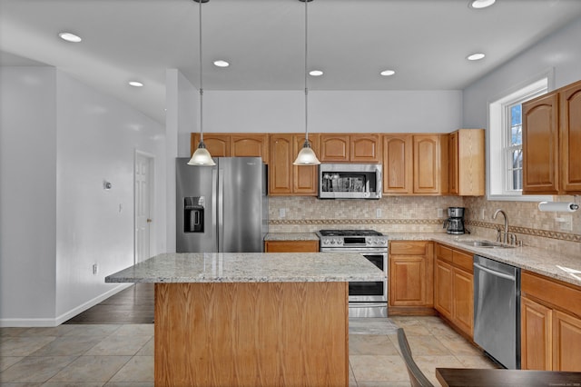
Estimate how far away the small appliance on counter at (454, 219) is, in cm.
452.7
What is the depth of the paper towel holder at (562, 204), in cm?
253.1
